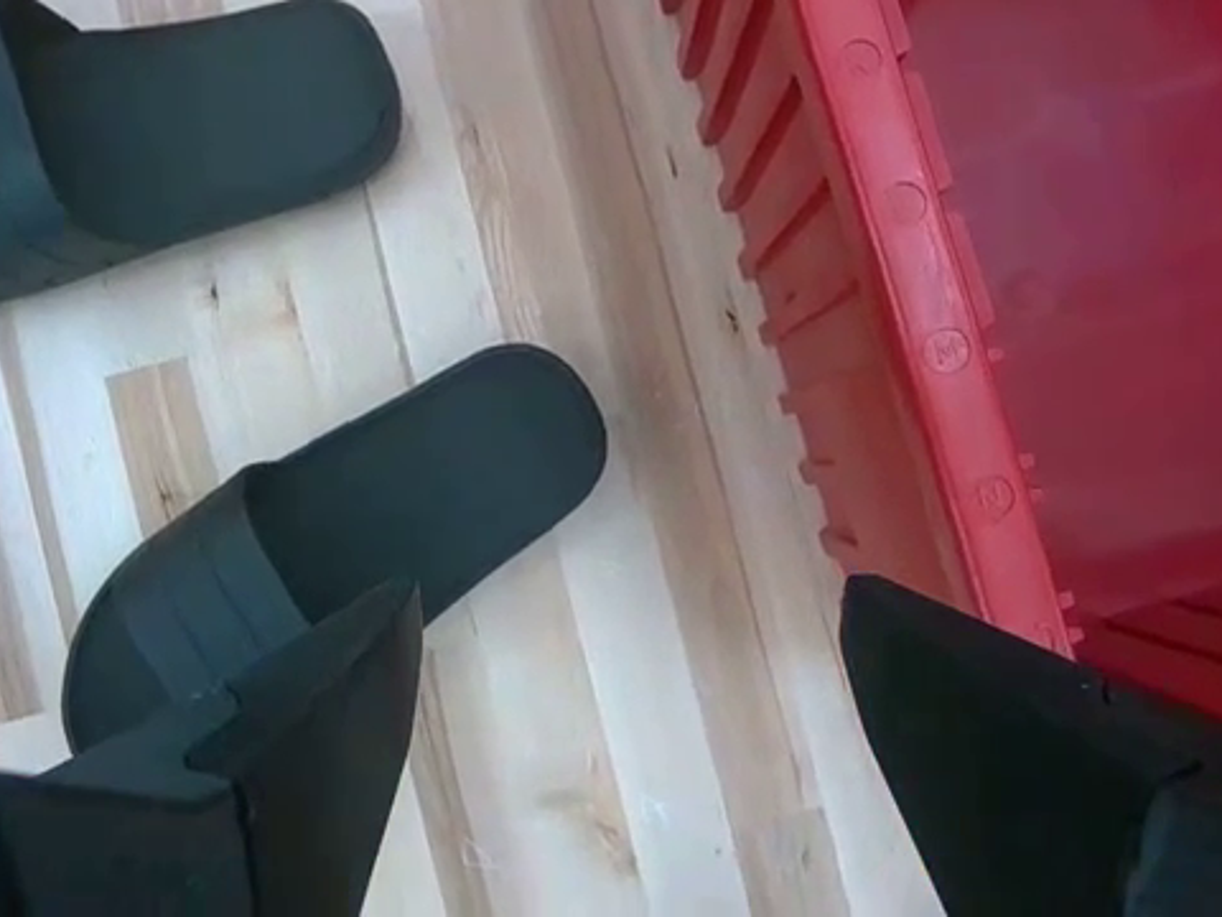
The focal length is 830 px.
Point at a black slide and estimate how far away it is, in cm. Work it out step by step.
Pixel: (426, 492)
Edges: (67, 677), (599, 414)
Size in the image = √((599 - 67)² + (677 - 414)²) = 593 px
True size ≈ 23.7 cm
Distance = focal length · true size / size in the image = 830 · 23.7 / 593 = 33.2 cm
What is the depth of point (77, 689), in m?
0.33
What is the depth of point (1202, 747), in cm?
6.3
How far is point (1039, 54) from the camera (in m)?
0.37
